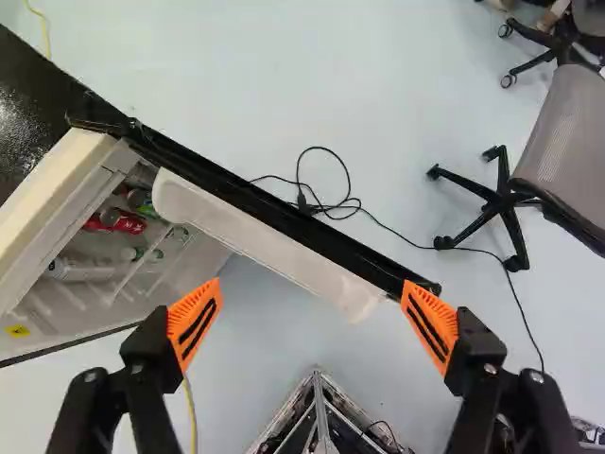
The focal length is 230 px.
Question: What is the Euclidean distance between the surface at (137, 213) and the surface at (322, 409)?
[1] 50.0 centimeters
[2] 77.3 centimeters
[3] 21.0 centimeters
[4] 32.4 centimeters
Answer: 2

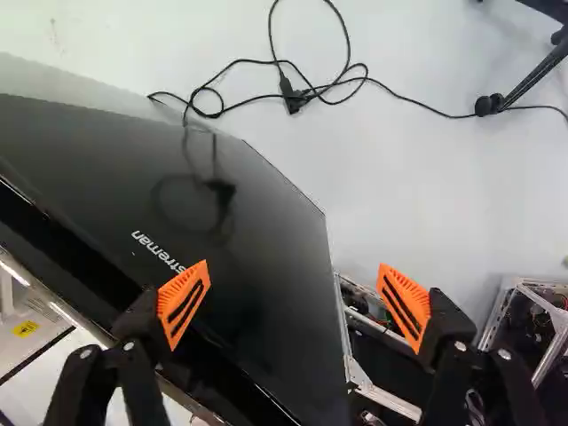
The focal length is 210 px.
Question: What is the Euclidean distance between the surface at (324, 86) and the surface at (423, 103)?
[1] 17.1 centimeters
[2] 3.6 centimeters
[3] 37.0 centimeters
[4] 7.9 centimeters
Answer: 3

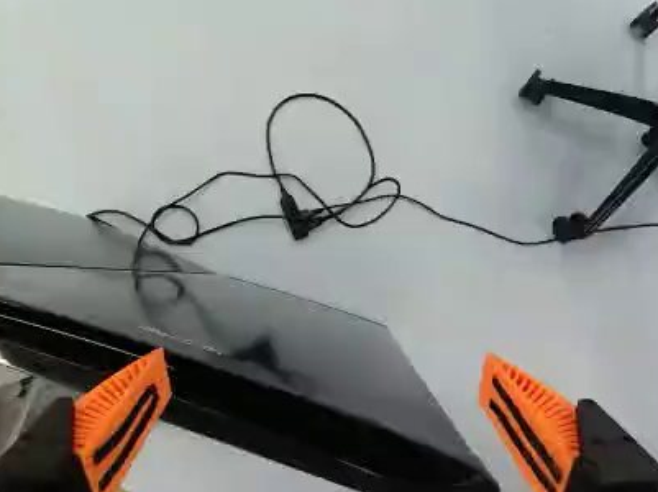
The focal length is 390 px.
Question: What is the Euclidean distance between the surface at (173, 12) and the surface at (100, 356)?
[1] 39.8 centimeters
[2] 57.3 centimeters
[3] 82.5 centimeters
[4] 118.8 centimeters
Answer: 4

